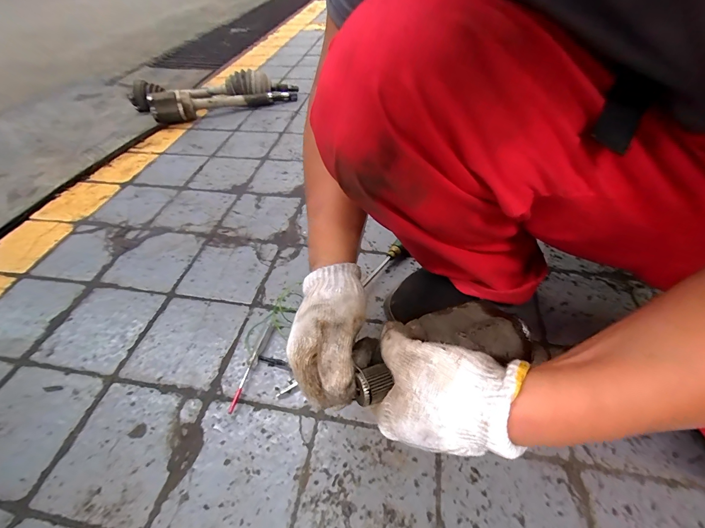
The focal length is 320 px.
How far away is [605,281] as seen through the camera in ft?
1.791

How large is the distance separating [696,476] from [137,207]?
3.331ft

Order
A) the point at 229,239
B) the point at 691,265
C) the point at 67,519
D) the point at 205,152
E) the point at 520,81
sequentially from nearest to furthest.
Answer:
the point at 520,81
the point at 691,265
the point at 67,519
the point at 229,239
the point at 205,152

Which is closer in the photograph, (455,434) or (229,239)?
(455,434)

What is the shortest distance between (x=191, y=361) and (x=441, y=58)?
0.487 meters

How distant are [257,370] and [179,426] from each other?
0.113 metres

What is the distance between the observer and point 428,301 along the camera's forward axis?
497mm

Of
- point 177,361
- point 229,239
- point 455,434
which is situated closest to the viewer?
point 455,434

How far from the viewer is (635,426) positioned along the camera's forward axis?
181 mm

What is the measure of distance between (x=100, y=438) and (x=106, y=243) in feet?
1.310

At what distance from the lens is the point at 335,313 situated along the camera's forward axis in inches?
10.44

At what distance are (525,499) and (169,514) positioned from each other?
0.392 meters

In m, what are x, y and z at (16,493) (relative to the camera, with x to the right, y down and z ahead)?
(-0.392, 0.267, 0.376)

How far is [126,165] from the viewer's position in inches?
34.31

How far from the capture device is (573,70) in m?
0.205

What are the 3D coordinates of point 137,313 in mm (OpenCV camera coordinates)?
(-358, 82, 537)

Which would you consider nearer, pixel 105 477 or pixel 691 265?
pixel 691 265

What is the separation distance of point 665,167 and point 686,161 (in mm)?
13

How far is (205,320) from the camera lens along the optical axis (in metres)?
0.522

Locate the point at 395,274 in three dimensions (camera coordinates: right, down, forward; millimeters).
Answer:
(78, 18, 578)

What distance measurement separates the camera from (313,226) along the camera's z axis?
0.333 metres

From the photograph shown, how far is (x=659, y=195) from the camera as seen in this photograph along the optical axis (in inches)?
9.79
